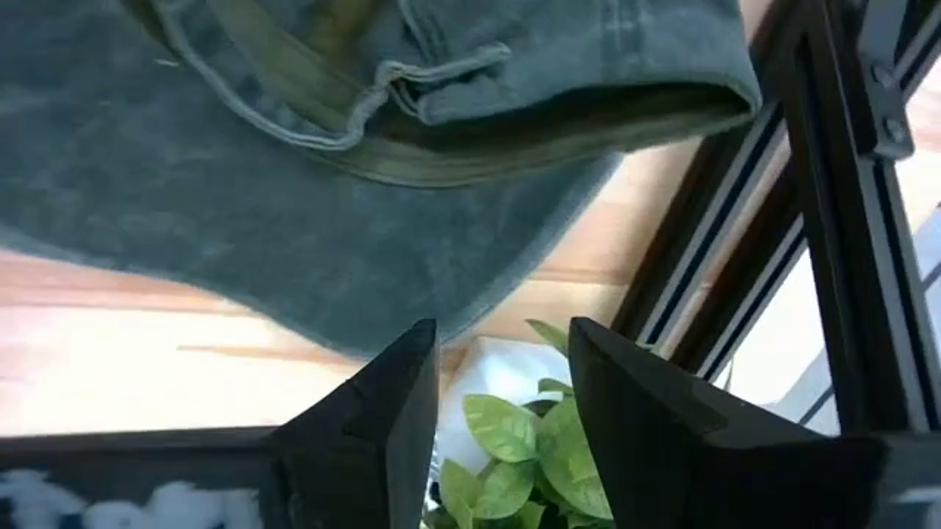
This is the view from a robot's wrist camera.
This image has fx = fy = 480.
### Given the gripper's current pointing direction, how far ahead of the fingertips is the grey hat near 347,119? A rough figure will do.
3in

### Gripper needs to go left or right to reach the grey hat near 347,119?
left

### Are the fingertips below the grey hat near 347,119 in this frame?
yes

